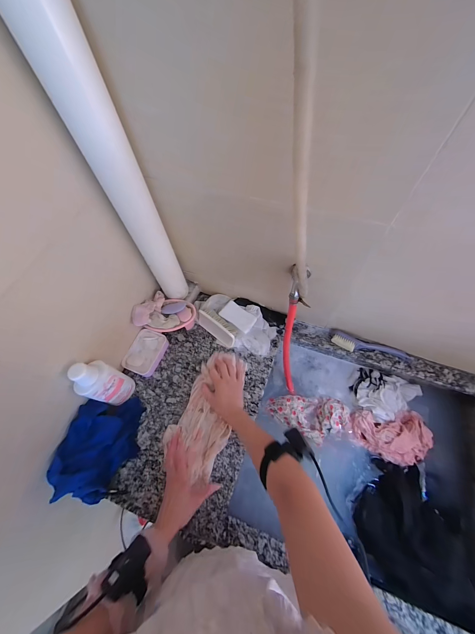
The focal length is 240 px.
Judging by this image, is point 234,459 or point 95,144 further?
point 234,459

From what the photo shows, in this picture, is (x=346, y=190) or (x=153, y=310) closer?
(x=346, y=190)

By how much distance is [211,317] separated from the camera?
2.309 feet

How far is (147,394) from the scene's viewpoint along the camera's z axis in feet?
2.202

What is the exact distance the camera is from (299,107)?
0.216 m

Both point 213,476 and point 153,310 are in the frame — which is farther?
point 153,310

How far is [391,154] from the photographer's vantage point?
34.0cm

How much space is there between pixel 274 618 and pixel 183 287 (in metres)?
0.649

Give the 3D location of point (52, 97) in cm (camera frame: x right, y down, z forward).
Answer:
(-24.1, -28.6, 31.5)

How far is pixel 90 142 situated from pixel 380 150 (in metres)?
0.433

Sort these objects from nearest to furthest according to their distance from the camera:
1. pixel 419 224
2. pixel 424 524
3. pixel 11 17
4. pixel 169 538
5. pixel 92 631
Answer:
pixel 11 17 → pixel 92 631 → pixel 169 538 → pixel 424 524 → pixel 419 224

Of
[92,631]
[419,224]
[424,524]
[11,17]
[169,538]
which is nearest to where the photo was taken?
[11,17]

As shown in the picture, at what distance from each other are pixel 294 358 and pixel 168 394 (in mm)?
423

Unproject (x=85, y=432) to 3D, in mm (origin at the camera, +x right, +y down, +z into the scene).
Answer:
(-357, 270, 565)

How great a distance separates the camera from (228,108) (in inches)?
16.24

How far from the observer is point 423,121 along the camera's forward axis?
307mm

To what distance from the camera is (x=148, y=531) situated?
0.456 m

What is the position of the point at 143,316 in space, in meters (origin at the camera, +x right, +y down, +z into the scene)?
(-0.255, -0.002, 0.654)

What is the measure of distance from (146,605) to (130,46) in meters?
0.822

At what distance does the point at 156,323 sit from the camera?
687 millimetres

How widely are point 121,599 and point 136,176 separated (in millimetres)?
681

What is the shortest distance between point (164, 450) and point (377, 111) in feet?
2.535

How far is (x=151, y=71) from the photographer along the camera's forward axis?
35.2 cm
